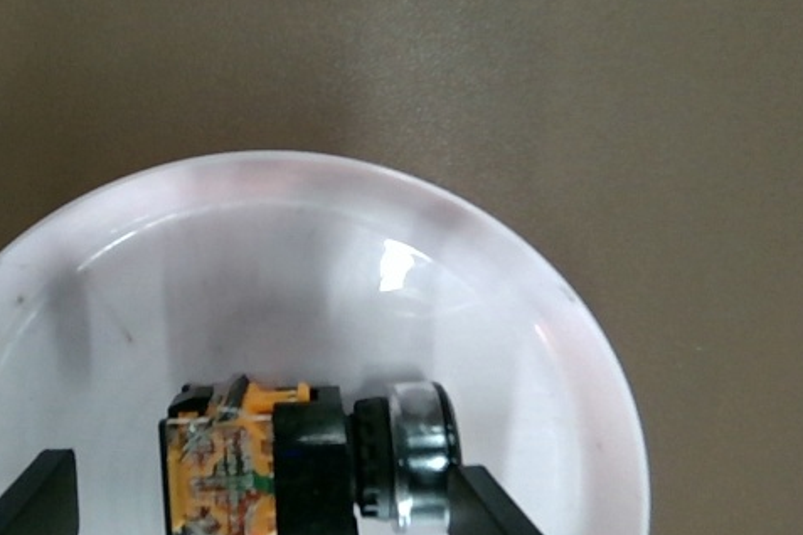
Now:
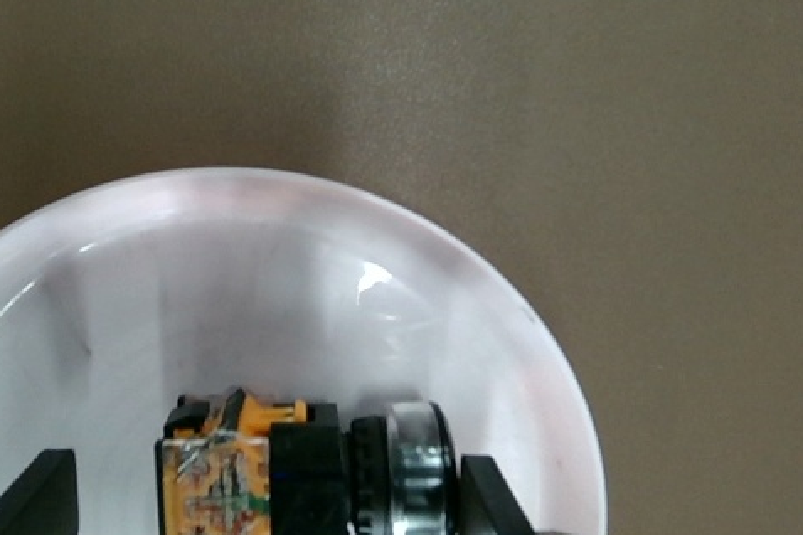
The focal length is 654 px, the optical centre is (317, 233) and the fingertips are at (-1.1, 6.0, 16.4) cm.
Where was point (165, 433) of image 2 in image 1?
[170, 414]
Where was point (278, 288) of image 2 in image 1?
[296, 271]
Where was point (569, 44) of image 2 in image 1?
[603, 24]
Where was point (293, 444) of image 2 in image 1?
[296, 422]
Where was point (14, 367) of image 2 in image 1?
[56, 354]
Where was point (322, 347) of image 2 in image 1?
[334, 329]
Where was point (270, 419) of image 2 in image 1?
[273, 400]
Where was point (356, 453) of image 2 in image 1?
[359, 431]
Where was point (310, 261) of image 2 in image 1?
[331, 243]
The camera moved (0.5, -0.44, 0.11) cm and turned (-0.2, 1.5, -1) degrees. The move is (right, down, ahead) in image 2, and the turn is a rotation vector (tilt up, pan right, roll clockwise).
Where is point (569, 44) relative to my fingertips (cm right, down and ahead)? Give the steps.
Match in image 1: (603, 24)
Lens distortion: small
Without the rotation = (603, 24) rotated by (0.2, -1.5, 1) degrees = (587, 29)
Parallax in x = 587 - 569 = 18 px
Pixels from centre = 587 - 317 = 270 px
Depth = (focal length × move right - pixels from centre × move ahead) / parallax = (654 × 0.5 - 270 × 0.11) / 18 = (327 - 29.7) / 18 = 297.3 / 18 = 16.5 cm
Right of the camera = (x - centre x) × depth / focal length = (569 - 317) × 16.5 / 654 = 6.4 cm
Down from the camera = (y - centre y) × depth / focal length = (44 - 233) × 16.5 / 654 = -4.8 cm
From the fingertips = (right, down, depth) - fingertips = (6.4, -4.8, 16.5) - (-1.1, 6.0, 16.4) = (7.5, -10.8, 0.1) cm
Is that point where the fingertips would close? no
